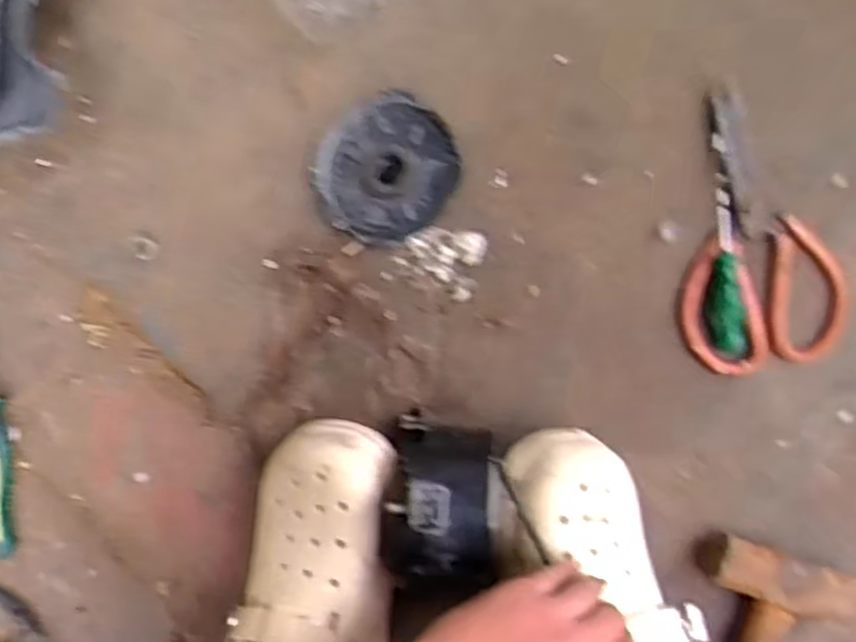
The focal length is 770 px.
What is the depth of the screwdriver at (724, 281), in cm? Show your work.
Edge pixels: (714, 93), (727, 358)
True span across the view ≈ 18.7 cm
Apparent span = sqrt((727 - 714)^2 + (358 - 93)^2) = 265 px
Depth = focal length * true span / apparent span = 770 * 18.7 / 265 = 54.3 cm
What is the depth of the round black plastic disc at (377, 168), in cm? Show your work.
Edge pixels: (386, 91), (386, 245)
True span across the view ≈ 11.2 cm
Apparent span = 245 - 91 = 154 px
Depth = focal length * true span / apparent span = 770 * 11.2 / 154 = 56.0 cm
